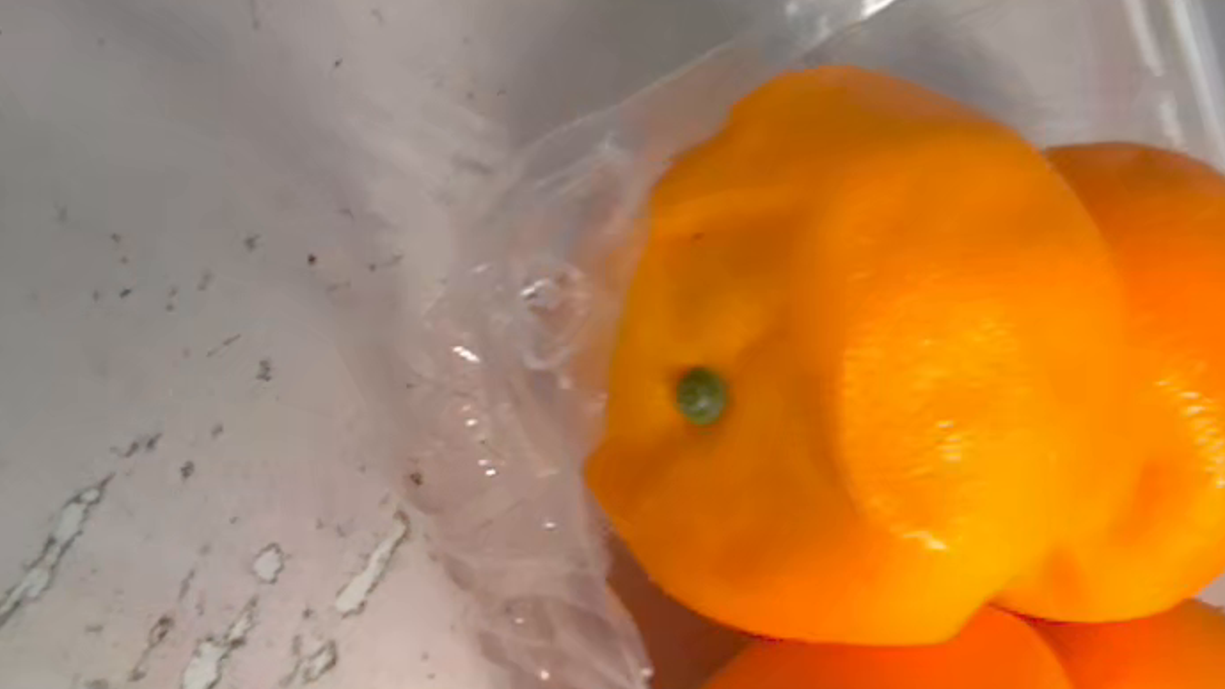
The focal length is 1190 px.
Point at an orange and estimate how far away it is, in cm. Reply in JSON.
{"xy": [865, 345], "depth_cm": 13.9}
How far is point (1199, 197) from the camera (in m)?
0.179
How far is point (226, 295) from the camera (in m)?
0.165
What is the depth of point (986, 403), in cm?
14.3
